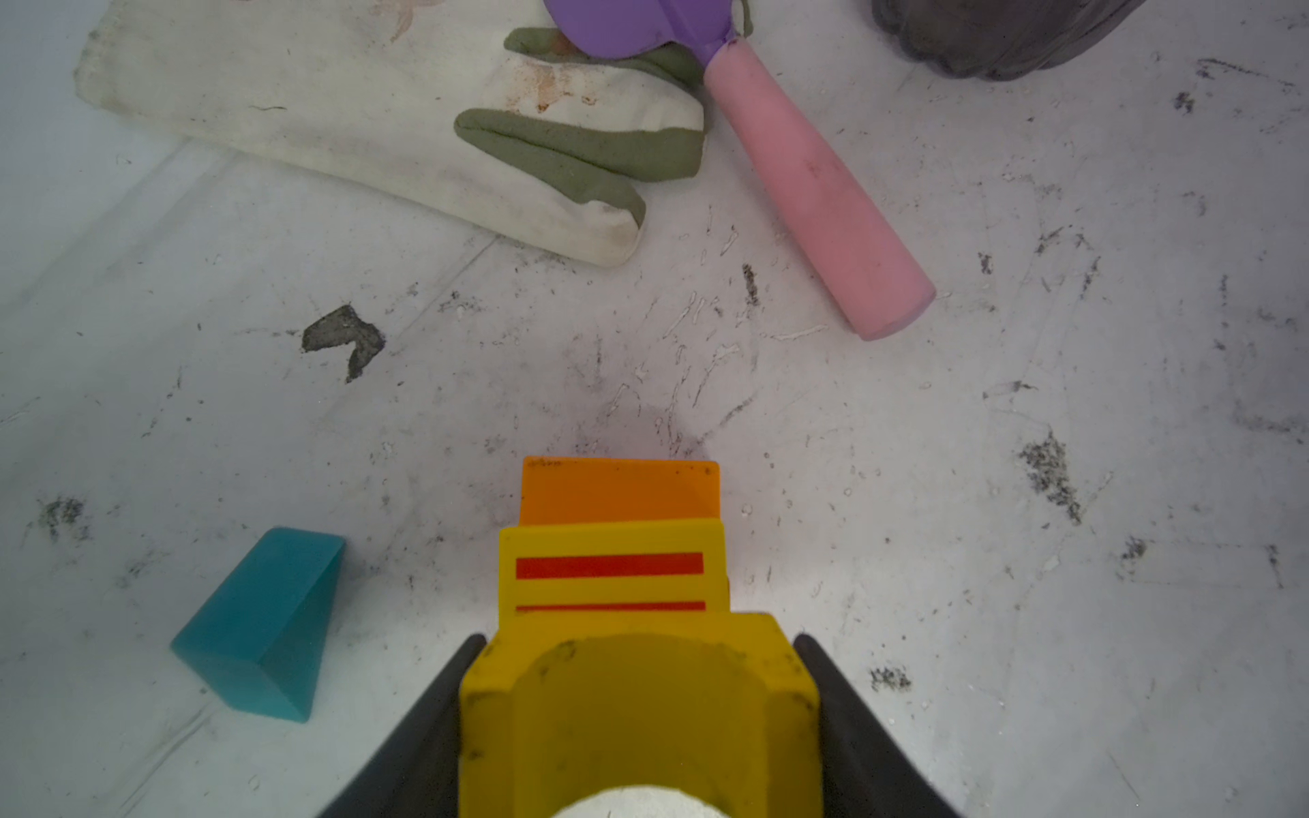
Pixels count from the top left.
Can you work out the 3D position of the glove relative to the camera? Please use x right, y down, z forward and give the numbers in centimetres.
Answer:
-7.9, -10.9, 17.9
Please state where the pink handle is relative to the camera as three numbers (x, y, z) in centimetres, using axes x right, y down, z forward.
Answer:
6.9, -4.0, 14.3
